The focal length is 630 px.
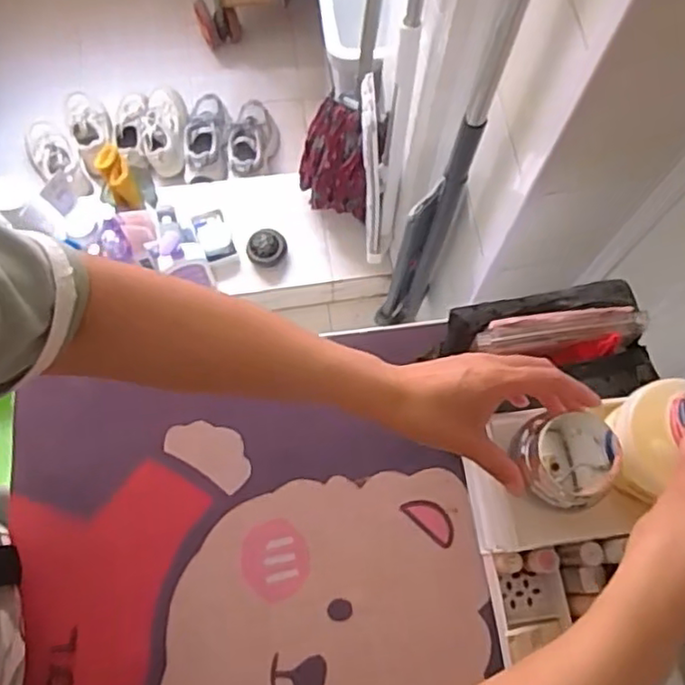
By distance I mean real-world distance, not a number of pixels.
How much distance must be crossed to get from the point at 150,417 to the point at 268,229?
2.739ft

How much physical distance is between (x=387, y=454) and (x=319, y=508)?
0.076 metres

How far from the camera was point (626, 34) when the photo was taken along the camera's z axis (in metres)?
0.579

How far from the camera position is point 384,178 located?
1.118 metres

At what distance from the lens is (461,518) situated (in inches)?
21.55

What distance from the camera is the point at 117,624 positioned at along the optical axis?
1.666 feet

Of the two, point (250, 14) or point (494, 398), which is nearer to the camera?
point (494, 398)

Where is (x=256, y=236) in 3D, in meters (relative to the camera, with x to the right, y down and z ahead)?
(-0.177, -0.217, 1.293)

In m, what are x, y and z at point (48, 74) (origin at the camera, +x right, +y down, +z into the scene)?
(-0.705, -0.642, 1.516)

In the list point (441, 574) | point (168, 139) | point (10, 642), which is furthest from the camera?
point (168, 139)

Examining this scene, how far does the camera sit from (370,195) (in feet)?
3.632

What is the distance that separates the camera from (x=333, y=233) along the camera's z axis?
1353 mm

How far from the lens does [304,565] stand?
0.531 m

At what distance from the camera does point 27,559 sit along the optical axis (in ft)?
1.680

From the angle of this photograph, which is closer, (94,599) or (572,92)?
(94,599)

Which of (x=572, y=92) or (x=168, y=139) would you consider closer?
(x=572, y=92)

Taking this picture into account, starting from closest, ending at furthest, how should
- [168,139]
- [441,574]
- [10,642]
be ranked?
[10,642]
[441,574]
[168,139]

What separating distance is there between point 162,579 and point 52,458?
139mm

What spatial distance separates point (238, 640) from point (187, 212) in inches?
40.08

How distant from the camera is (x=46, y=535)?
523 mm

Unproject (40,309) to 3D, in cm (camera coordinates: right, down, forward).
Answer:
(-15.9, -1.7, 33.2)

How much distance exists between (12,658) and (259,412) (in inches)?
10.30

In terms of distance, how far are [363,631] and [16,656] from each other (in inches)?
10.41
